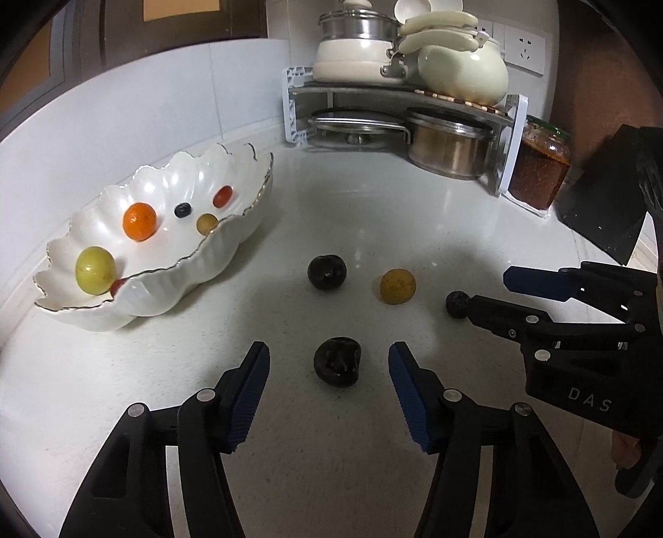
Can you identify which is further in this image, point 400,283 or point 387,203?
point 387,203

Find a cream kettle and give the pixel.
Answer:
(461,70)

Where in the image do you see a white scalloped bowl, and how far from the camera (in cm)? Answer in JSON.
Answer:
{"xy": [174, 286], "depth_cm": 14.2}

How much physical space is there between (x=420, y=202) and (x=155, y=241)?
1.062ft

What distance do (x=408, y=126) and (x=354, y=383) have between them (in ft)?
1.304

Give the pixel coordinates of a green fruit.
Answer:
[95, 270]

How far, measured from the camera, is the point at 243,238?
18.8cm

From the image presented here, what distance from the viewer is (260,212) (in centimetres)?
19.6

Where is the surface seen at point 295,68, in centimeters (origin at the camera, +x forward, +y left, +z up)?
(34.1, 6.0, 38.5)

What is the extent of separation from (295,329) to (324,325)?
0.020m

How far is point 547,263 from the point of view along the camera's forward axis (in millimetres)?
216

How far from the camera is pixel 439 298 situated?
18.8cm

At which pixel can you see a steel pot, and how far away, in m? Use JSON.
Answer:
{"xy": [449, 147], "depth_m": 0.319}

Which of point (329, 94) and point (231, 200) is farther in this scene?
point (329, 94)

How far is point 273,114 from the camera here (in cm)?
44.1

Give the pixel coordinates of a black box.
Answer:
(608, 190)

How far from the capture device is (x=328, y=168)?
0.369m

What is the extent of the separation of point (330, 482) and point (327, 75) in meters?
0.500

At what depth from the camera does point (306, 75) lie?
0.373 metres

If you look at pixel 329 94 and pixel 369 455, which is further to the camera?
pixel 329 94

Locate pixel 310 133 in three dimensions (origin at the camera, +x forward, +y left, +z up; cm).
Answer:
(47.1, 3.8, 30.9)

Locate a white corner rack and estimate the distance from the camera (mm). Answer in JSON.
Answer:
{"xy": [509, 166], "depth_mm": 265}

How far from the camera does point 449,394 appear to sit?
0.071m
